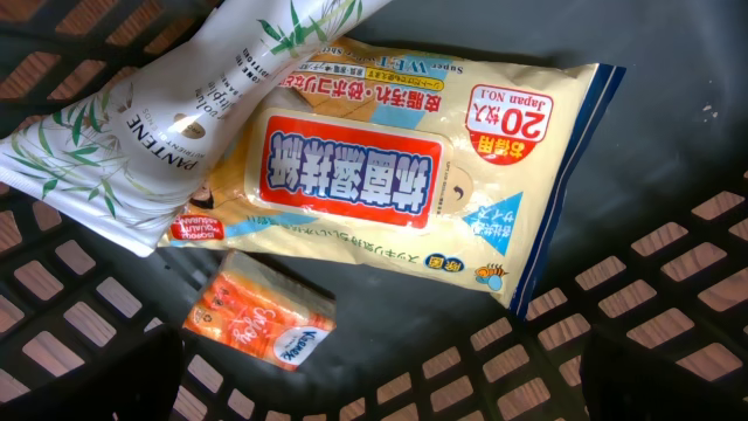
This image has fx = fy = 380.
**Question:** Suppose the yellow wipes pack located at [409, 176] and the small orange tissue pack located at [260, 318] trade spots. Would the yellow wipes pack located at [409, 176] then be the one farther left in the image?
**Answer:** yes

**Question:** To carry something from the small orange tissue pack located at [260, 318] over to the yellow wipes pack located at [409, 176], which direction in the camera image does the arm travel, left or right?
**Answer:** right

**Question:** If something struck the white leaf-printed pouch on its right as seen in the photo, would the white leaf-printed pouch move toward the edge or the middle of the frame?
**Answer:** the edge

**Question:** Seen through the back of a slide of this image, which side holds the white leaf-printed pouch, right or left?
**Answer:** right

**Question:** If a flash went off at the camera, which object would its light reach first, the small orange tissue pack located at [260, 318] or the white leaf-printed pouch?
**Answer:** the white leaf-printed pouch

